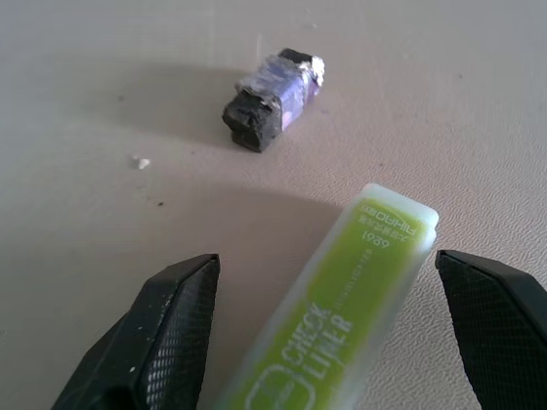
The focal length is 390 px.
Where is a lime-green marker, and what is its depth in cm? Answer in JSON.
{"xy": [327, 332], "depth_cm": 8.3}
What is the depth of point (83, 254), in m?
0.110
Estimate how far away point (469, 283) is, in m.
0.088
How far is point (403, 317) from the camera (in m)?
0.105
